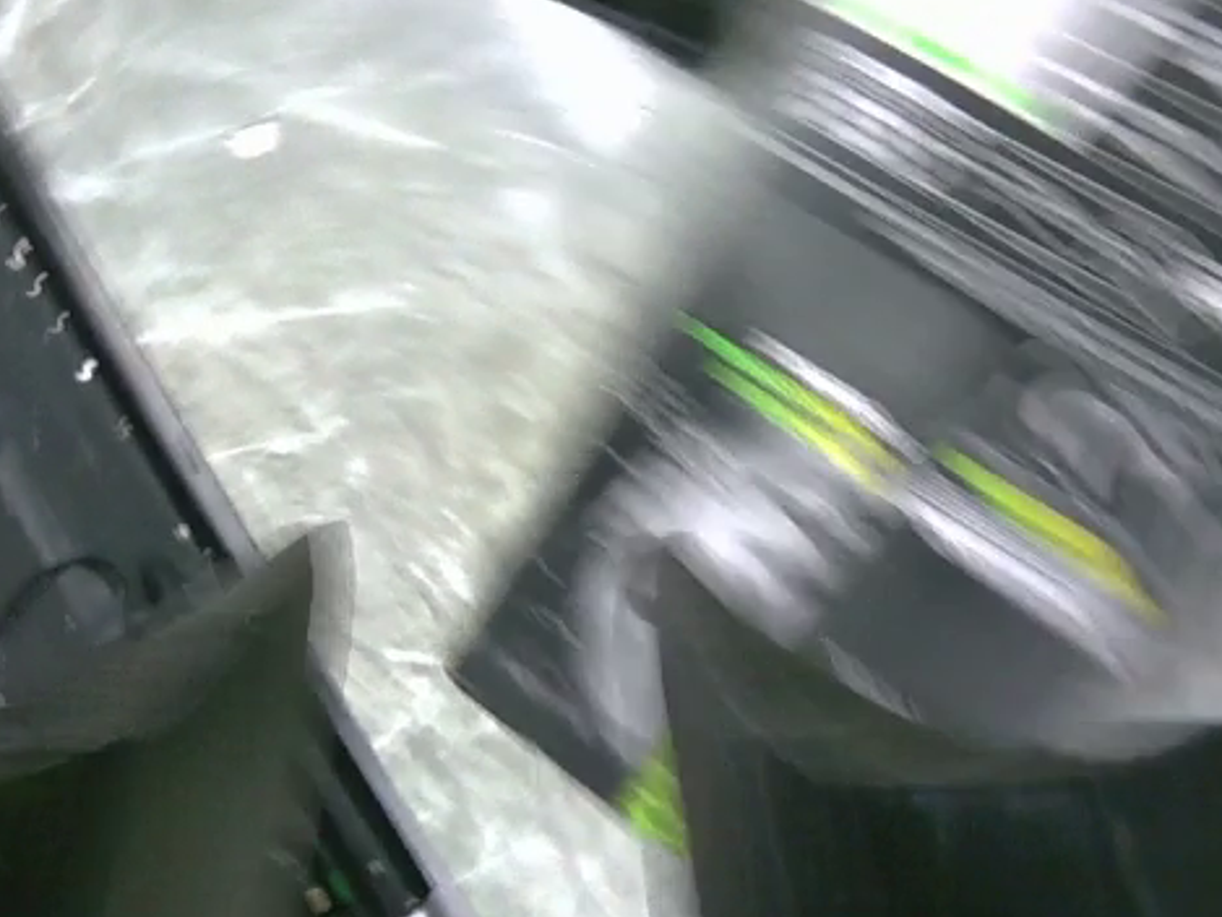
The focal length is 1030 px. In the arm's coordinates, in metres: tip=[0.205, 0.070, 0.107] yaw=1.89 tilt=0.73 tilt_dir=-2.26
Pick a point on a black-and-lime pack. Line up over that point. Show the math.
Black-and-lime pack: pixel (978, 407)
Spot straight below the gripper: (591, 470)
Error right in the picture ≈ 0.063 m
Error up in the picture ≈ 0.017 m
Picture right, in the arm's axes = (cos(yaw), sin(yaw)) = (cos(1.89), sin(1.89)) = (-0.314, 0.949)
Picture up, in the arm's axes = (-sin(yaw), cos(yaw)) = (-0.949, -0.314)
Move = error right · picture right + error up · picture up = 0.063 · (-0.314, 0.949) + 0.017 · (-0.949, -0.314) = (-0.036, 0.054) m
Target = tip + move = (0.205, 0.070) + (-0.036, 0.054) = (0.169, 0.124) m
Distance to move = √((-0.036)² + 0.054²) = 0.065 m
Already lined up (within 0.02 m)? 0.065 ≥ 0.02, so no
